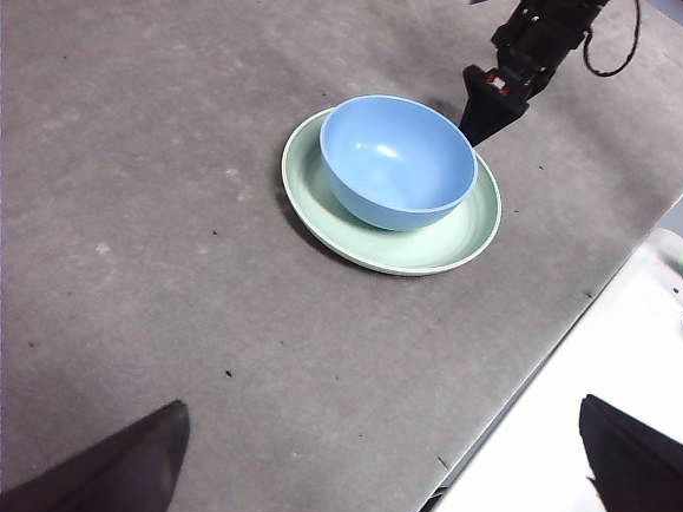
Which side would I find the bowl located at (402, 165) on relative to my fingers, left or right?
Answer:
Right
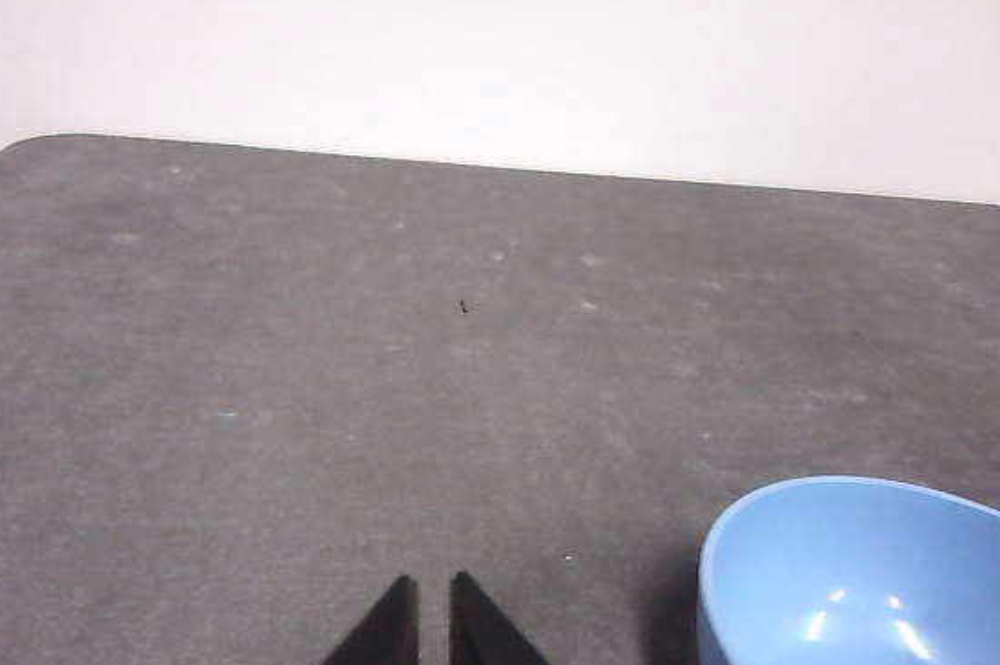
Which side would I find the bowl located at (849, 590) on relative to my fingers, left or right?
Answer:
Right
